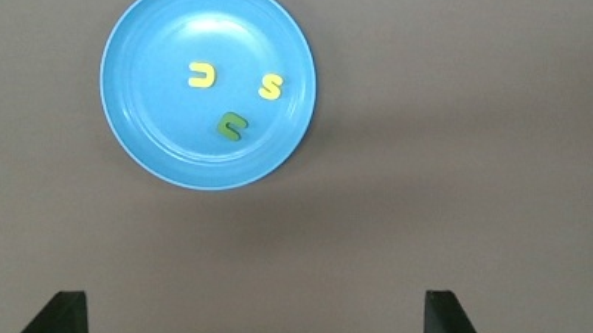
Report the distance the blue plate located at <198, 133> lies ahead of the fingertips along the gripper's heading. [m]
The blue plate located at <198, 133> is 0.380 meters ahead.
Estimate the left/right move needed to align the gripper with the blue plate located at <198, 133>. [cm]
Just about 8.1 centimeters to the left.
